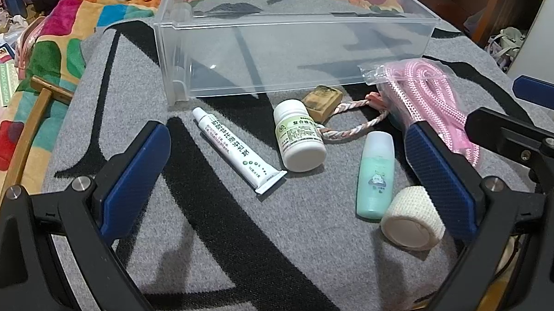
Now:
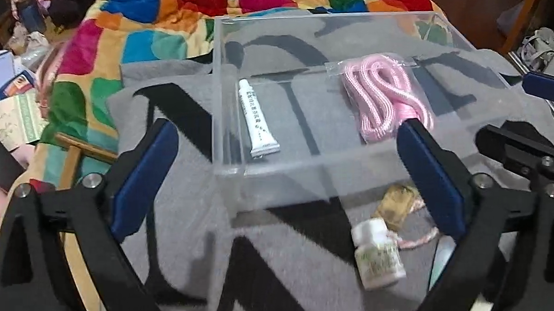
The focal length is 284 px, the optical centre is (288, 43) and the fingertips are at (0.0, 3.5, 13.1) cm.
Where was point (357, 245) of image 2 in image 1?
[277, 121]
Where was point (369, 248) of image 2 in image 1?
[287, 119]
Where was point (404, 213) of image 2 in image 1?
[327, 104]
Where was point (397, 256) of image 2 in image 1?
[315, 129]
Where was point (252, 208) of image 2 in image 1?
[189, 98]
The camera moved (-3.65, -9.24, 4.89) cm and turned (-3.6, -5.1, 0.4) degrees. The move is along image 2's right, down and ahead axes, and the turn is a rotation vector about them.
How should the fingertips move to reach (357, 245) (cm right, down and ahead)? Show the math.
In image 1: (277, 121)
Lens distortion: too large to triangulate
Depth ≈ 15.1 cm
Right of the camera ≈ 4.7 cm
Down from the camera ≈ 13.6 cm
From the fingertips = (right, down, depth) - fingertips = (4.7, 13.6, 15.1) - (0.0, 3.5, 13.1) = (4.7, 10.1, 2.0) cm
Between the fingers? no
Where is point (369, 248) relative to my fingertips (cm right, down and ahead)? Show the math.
In image 1: (287, 119)
Lens distortion: too large to triangulate
Depth ≈ 14.3 cm
Right of the camera ≈ 5.3 cm
Down from the camera ≈ 13.3 cm
From the fingertips = (right, down, depth) - fingertips = (5.3, 13.3, 14.3) - (0.0, 3.5, 13.1) = (5.3, 9.8, 1.2) cm
Between the fingers? no
